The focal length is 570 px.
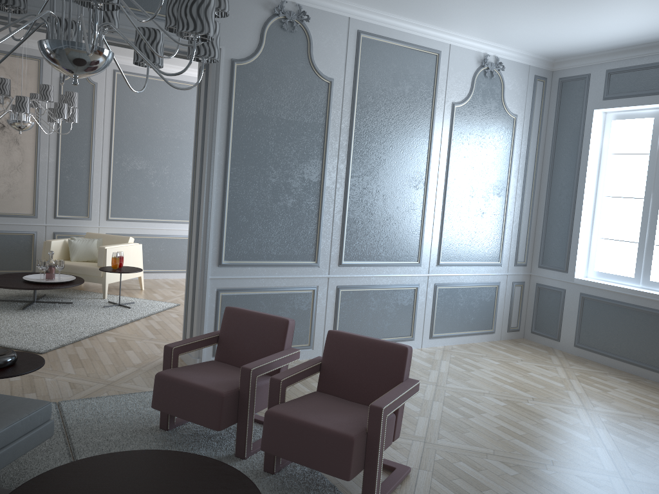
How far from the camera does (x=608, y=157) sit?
5.23 m

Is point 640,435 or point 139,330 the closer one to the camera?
point 640,435

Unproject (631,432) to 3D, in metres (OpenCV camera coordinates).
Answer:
(1.86, 1.21, 3.52)

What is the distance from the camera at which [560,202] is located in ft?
17.9

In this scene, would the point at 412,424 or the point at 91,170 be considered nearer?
the point at 412,424

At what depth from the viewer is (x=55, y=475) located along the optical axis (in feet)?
6.79

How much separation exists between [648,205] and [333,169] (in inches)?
108

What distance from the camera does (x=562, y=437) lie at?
3362 millimetres

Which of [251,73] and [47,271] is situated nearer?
[251,73]

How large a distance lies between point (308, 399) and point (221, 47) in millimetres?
2434

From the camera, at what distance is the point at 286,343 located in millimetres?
3084

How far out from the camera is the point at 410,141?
4.78 metres

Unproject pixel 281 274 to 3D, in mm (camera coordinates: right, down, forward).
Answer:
(-361, 281, 4296)

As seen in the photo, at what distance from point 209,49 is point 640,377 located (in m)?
4.41

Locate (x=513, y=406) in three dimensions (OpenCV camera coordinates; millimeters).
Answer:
(1227, 1134, 3810)

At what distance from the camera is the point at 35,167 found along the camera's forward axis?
6.61 metres

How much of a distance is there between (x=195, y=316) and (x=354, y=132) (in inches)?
72.7

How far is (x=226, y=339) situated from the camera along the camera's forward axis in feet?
10.7

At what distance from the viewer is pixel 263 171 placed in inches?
163

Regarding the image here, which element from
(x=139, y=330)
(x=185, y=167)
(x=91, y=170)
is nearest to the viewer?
(x=139, y=330)

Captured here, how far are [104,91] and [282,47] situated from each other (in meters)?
3.70

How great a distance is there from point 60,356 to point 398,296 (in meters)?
2.68

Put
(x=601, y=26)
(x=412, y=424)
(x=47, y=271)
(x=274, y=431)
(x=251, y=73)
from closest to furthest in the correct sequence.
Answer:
(x=274, y=431) → (x=412, y=424) → (x=251, y=73) → (x=601, y=26) → (x=47, y=271)
